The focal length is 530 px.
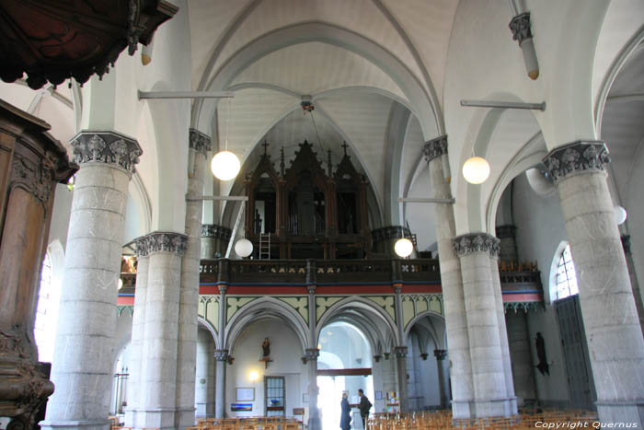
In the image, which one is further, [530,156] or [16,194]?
[530,156]

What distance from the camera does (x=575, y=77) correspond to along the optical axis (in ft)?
29.3

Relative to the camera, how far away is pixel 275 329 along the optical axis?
22.2m

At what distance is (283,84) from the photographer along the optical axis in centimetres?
1881

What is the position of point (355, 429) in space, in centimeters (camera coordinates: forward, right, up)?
(2114, 135, -859)

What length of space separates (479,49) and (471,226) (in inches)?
164

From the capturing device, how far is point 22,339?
328cm

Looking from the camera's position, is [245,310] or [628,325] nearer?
[628,325]

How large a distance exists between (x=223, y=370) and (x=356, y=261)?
5936mm

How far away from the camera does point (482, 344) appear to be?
11.9 metres

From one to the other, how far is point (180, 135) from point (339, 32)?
19.5 ft

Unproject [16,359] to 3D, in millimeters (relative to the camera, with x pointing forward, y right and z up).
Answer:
(3115, -1807, -853)

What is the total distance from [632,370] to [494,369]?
4468 mm

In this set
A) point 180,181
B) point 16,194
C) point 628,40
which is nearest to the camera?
point 16,194

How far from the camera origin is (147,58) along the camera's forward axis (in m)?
8.40

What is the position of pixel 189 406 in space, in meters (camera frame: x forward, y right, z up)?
(10.73, -2.69, -3.89)

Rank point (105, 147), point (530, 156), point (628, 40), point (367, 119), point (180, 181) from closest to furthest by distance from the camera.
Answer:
point (105, 147)
point (628, 40)
point (180, 181)
point (530, 156)
point (367, 119)

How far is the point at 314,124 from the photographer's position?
914 inches

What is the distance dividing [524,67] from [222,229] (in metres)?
14.4

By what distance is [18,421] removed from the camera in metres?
3.18

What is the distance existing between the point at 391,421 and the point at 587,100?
7.75 m

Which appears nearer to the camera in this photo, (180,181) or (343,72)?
(180,181)

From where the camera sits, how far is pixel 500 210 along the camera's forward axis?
2261cm
